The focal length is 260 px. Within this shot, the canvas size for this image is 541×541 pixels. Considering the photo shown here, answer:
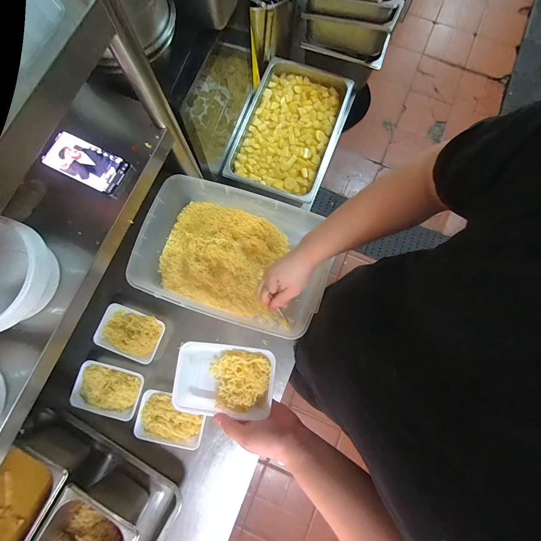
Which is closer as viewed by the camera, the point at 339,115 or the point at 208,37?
the point at 208,37

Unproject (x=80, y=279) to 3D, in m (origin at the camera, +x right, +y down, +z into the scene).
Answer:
(-0.366, 0.017, 0.508)

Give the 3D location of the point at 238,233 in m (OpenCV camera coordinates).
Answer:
(-0.087, -0.098, 0.707)

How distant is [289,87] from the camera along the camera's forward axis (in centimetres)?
101.6

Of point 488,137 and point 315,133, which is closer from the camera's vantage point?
point 488,137

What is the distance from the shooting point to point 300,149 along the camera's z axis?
0.96 metres

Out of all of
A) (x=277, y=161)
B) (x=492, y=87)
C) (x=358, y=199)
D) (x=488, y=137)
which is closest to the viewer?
(x=488, y=137)

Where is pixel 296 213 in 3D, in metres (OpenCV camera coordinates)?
(0.061, -0.135, 0.632)

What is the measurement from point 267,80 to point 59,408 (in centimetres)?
123.6

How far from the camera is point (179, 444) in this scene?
64.1cm

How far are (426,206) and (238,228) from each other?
437 mm

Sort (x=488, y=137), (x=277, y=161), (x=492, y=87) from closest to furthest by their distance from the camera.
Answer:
(x=488, y=137)
(x=277, y=161)
(x=492, y=87)

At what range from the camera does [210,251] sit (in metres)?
0.68

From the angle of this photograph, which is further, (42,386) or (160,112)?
(42,386)

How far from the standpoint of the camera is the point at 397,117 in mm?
1749

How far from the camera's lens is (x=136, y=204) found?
0.73 metres

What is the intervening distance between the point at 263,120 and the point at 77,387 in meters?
1.02

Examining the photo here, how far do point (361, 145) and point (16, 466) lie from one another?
1.98 m

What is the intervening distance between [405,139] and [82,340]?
6.544 feet

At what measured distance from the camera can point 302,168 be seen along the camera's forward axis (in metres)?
0.95

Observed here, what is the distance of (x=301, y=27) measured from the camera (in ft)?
3.22

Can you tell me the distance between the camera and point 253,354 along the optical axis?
451 millimetres

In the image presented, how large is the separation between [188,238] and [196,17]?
0.47 metres
